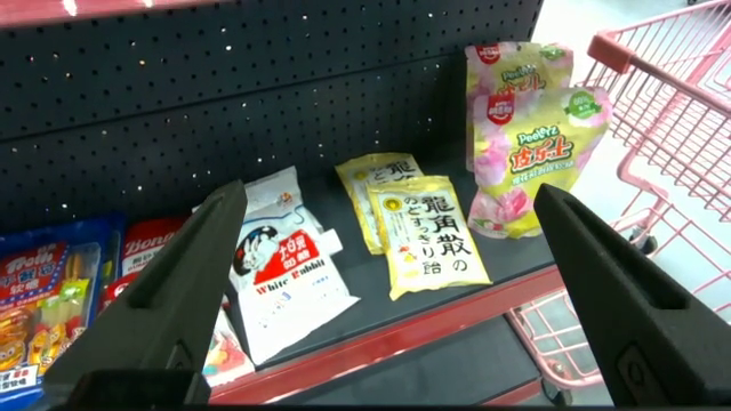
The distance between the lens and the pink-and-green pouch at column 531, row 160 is 462mm.
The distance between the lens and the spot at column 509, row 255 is 510mm.
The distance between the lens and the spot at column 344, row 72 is 513mm.
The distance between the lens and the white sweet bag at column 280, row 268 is 451mm.
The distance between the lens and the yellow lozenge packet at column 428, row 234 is 503mm.
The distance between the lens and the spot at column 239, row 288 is 440mm.
